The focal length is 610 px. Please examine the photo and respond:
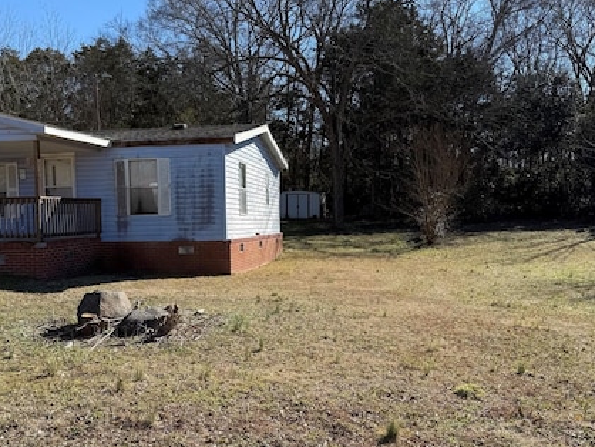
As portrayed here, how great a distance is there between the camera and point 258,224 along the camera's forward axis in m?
15.9

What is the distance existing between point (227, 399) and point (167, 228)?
29.7ft

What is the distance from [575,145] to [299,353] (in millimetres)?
23717

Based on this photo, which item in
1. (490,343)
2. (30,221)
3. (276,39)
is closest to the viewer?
(490,343)

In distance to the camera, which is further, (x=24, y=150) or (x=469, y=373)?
(x=24, y=150)

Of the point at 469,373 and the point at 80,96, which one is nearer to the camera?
the point at 469,373

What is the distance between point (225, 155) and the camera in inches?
514

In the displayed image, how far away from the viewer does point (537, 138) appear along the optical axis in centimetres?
2727

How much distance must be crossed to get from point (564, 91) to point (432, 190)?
12.0m

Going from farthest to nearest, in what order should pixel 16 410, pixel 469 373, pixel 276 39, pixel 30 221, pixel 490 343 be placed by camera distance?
pixel 276 39 > pixel 30 221 > pixel 490 343 > pixel 469 373 > pixel 16 410

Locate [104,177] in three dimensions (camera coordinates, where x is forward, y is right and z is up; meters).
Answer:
(13.43, -4.33, 1.04)

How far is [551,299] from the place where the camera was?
9.95m

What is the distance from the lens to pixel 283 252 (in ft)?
65.1

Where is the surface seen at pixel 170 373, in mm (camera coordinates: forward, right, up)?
(5213, -1112, -1309)

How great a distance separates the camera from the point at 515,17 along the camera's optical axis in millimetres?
29420

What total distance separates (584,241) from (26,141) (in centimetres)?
1760

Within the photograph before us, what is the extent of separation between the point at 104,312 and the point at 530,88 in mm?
24892

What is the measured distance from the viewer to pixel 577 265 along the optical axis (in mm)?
15497

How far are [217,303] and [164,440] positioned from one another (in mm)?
5192

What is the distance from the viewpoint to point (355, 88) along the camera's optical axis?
27.8m

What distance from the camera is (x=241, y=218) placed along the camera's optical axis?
1420 cm

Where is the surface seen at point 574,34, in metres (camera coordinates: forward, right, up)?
(32.83, 14.33, 9.78)

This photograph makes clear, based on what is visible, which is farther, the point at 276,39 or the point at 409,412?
the point at 276,39
